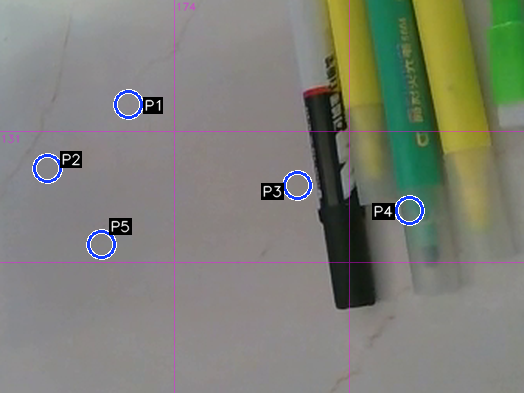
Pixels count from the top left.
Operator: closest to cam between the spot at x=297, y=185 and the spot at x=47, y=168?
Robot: The spot at x=297, y=185.
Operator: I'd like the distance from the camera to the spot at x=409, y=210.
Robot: Around 209 millimeters.
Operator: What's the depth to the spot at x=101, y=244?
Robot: Around 350 millimeters.
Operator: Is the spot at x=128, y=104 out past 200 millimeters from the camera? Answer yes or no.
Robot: Yes.
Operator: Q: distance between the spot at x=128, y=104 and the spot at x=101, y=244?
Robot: Around 83 millimeters.
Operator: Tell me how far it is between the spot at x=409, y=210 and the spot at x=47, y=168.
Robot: Around 262 millimeters.
